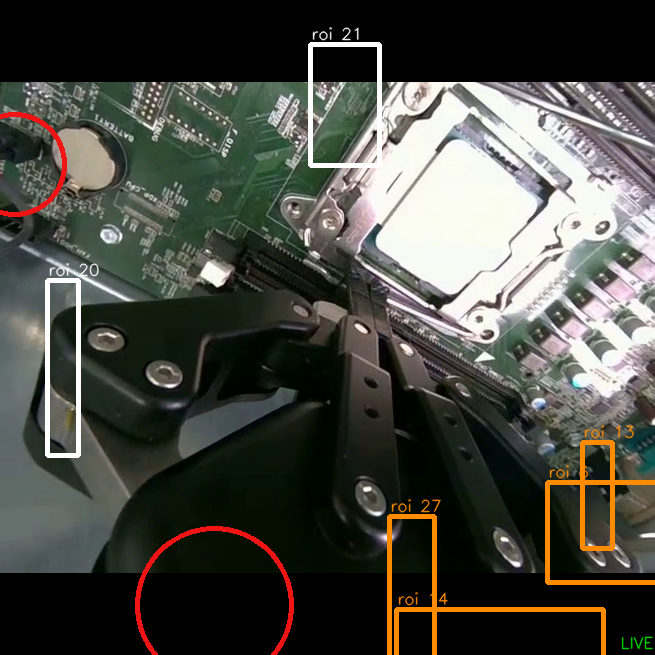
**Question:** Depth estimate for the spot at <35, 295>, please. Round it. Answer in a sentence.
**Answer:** The z-distance from the camera to the spot at <35, 295> is 0.14 m.

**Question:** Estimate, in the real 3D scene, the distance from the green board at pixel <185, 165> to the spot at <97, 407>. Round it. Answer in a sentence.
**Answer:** The distance separating the green board at pixel <185, 165> and the spot at <97, 407> is roughly 0.10 m.

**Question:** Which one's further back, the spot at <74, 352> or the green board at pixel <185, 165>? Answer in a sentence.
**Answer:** When the spot at <74, 352> and the green board at pixel <185, 165> are compared by camera distance, the farther is the green board at pixel <185, 165>.

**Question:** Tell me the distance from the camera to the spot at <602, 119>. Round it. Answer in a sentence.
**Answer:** The estimated depth of the spot at <602, 119> from the camera is 0.12 m.

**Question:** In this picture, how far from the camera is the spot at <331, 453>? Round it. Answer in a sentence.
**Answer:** The camera depth at the spot at <331, 453> is 0.07 m.

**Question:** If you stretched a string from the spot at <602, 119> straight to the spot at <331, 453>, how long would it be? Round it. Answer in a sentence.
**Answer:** A string stretched from the spot at <602, 119> to the spot at <331, 453> would measure 0.13 m.

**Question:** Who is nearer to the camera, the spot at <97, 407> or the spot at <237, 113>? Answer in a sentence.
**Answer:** Comparing the spot at <97, 407> with the spot at <237, 113>, the nearer to the camera is the spot at <97, 407>.

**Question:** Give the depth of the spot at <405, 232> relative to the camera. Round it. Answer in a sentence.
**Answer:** From where the picture was taken, the spot at <405, 232> is about 0.14 m away.

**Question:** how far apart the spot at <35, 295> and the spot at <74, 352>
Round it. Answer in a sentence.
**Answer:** Going straight from the spot at <35, 295> to the spot at <74, 352> covers 0.10 m.

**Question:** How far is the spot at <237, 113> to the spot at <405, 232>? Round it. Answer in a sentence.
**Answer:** In the real scene, the spot at <237, 113> and the spot at <405, 232> are separated by 0.07 m, point to point.

